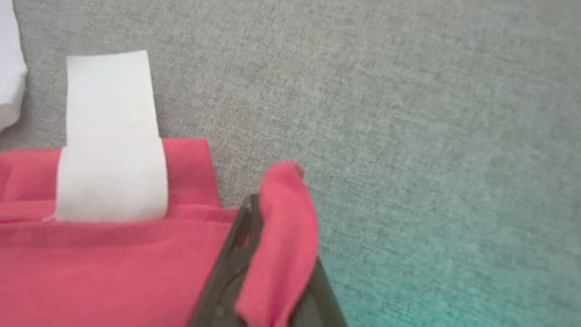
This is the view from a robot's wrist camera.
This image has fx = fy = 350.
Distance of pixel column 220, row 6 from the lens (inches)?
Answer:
5.5
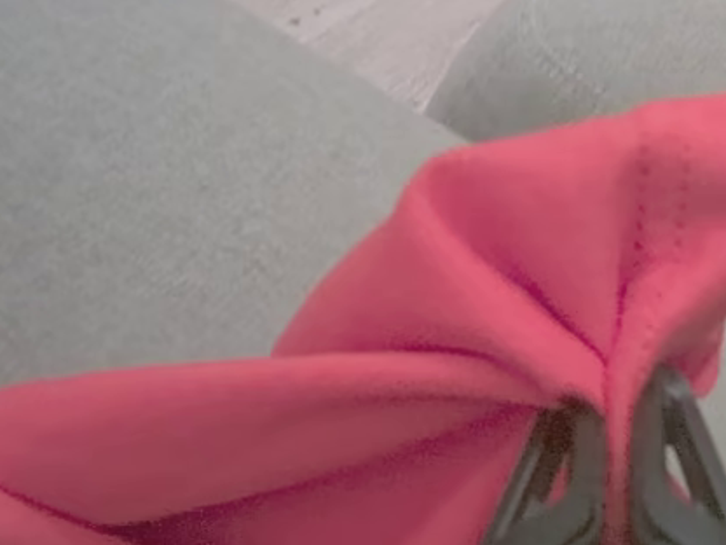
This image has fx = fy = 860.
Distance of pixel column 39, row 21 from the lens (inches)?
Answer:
13.5
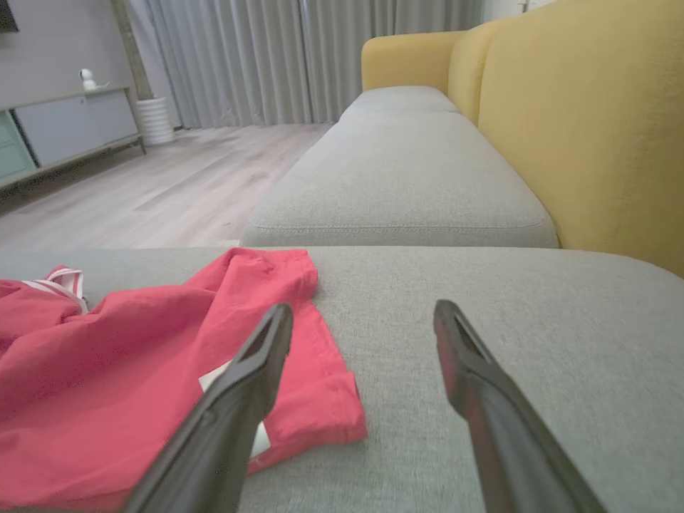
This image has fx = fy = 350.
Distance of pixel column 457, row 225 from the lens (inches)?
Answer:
21.7
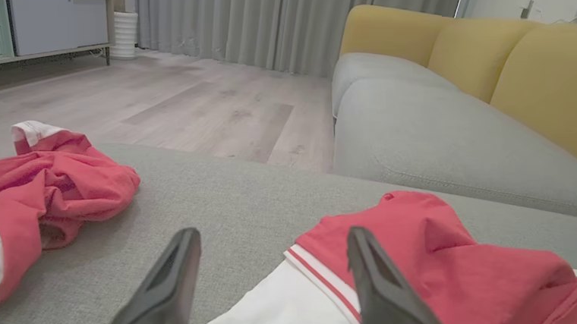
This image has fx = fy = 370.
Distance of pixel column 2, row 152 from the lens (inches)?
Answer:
49.7
